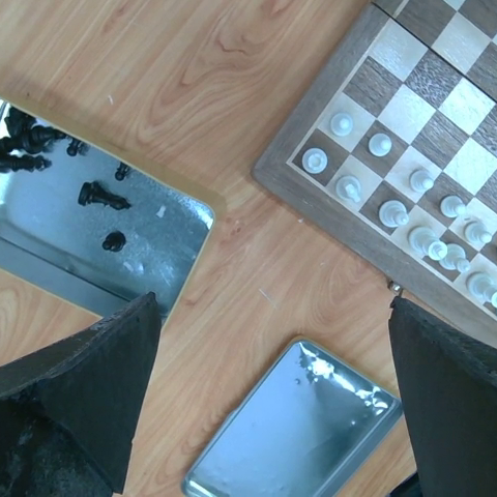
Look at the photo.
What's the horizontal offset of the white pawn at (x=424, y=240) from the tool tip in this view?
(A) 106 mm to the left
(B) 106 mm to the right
B
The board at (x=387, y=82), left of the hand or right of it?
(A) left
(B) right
B
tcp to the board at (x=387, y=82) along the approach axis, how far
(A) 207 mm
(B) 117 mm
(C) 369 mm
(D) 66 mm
A
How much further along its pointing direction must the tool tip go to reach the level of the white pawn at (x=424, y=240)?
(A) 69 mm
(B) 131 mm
B
